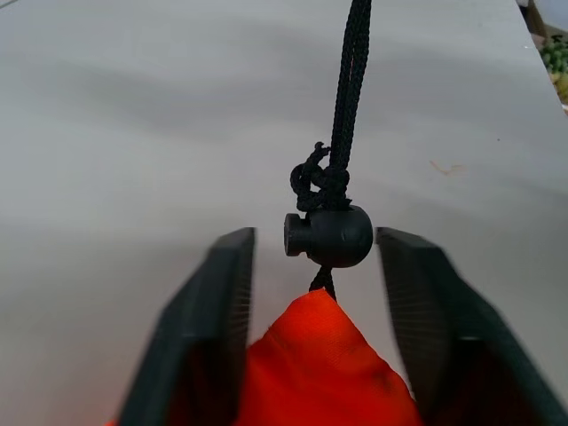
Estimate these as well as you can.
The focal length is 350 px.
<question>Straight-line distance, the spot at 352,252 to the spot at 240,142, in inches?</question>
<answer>4.0</answer>
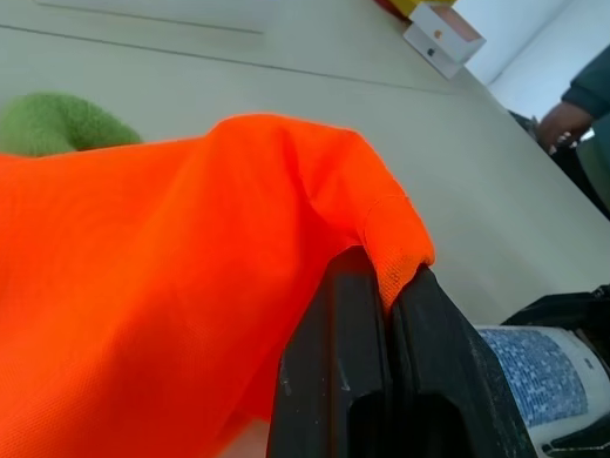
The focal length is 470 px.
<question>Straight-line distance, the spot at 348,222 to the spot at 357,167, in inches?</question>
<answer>0.5</answer>
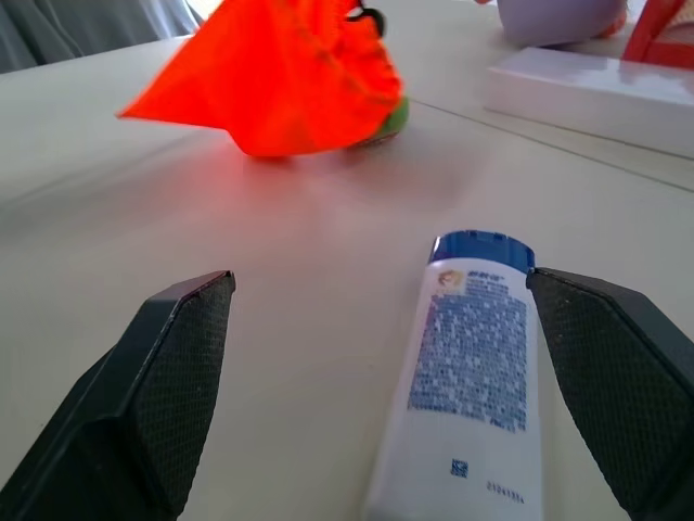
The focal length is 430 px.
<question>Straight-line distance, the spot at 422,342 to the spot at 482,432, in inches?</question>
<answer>1.4</answer>
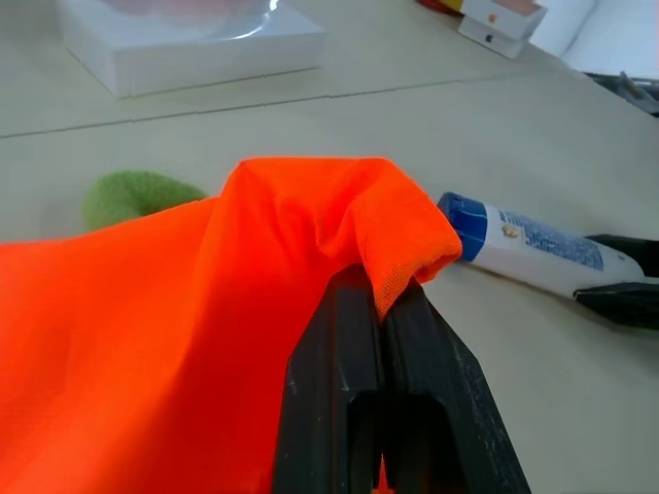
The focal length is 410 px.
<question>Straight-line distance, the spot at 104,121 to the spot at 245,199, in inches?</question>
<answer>7.2</answer>
